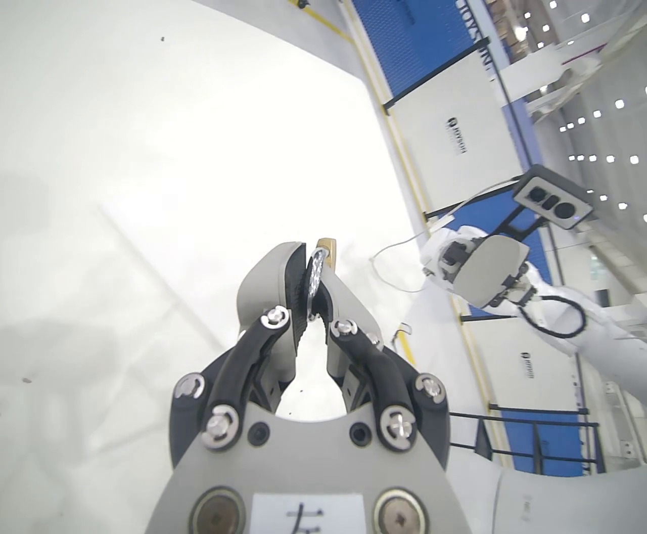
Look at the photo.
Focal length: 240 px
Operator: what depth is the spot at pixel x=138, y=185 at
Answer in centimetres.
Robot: around 20.0 cm
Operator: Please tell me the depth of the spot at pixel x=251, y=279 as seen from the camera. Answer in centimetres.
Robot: around 9.8 cm
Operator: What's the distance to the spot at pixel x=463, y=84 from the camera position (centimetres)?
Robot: around 213.2 cm
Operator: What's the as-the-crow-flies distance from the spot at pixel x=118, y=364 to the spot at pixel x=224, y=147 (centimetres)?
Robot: around 23.5 cm
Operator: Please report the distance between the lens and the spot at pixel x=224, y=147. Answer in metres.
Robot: around 0.272 m
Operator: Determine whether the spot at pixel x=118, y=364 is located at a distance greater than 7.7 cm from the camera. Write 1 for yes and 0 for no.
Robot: 1
